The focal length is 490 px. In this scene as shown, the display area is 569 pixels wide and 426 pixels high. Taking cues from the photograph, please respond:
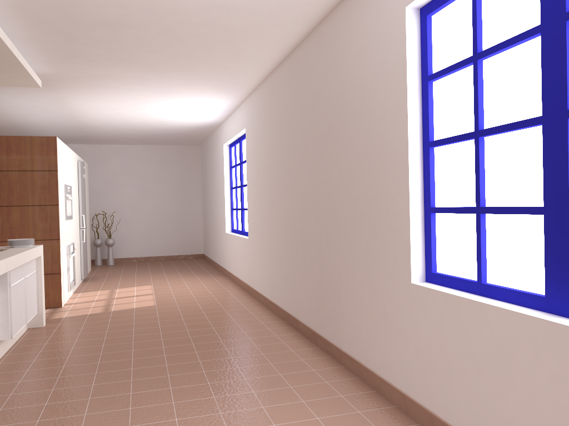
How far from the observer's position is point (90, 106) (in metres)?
6.47

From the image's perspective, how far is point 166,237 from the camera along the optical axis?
1069cm

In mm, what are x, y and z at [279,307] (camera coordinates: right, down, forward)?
(-48, 956, 5003)

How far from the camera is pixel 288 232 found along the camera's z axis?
183 inches

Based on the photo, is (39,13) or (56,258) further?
(56,258)

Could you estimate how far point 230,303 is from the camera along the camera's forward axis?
5.77 m

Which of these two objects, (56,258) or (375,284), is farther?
(56,258)

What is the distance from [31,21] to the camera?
3.53m

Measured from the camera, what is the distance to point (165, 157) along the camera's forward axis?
35.0ft

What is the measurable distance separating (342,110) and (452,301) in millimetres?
1615

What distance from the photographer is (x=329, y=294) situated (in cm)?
368

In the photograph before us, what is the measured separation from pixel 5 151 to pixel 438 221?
197 inches

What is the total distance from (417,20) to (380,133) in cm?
63

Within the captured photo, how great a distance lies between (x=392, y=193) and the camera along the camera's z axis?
2.73 metres

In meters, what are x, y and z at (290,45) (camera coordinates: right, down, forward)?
(0.05, -1.43, 4.22)

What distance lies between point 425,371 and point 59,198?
15.8ft

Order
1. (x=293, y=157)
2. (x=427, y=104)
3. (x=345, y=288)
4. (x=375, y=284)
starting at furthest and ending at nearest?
(x=293, y=157) → (x=345, y=288) → (x=375, y=284) → (x=427, y=104)

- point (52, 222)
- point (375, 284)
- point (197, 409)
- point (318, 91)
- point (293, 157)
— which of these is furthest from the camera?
point (52, 222)

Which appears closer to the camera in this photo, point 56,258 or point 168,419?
point 168,419

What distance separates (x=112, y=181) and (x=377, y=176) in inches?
337

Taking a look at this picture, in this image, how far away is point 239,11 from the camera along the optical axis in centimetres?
345

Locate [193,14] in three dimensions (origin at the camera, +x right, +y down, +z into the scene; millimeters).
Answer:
(-642, -1405, 3484)

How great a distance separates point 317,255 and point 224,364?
109cm
